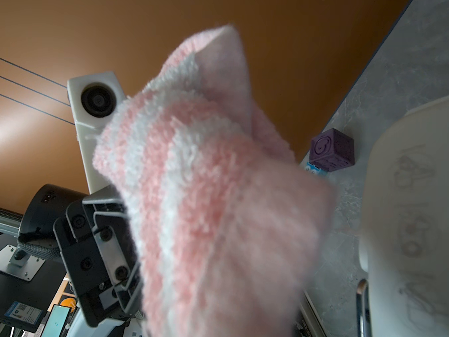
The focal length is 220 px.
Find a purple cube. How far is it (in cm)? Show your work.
Location: (332, 151)
Edge pixels: (331, 129), (331, 171)
Size in the image = 171 − 129 = 42 px
Real size ≈ 8.1 cm
Depth = focal length × real size ÷ size in the image = 220 × 8.1 ÷ 42 = 42.4 cm
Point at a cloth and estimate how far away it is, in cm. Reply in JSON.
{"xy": [211, 204], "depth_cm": 4.7}
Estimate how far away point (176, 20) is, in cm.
46.7
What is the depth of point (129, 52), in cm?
48.2
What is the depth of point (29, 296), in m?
0.561
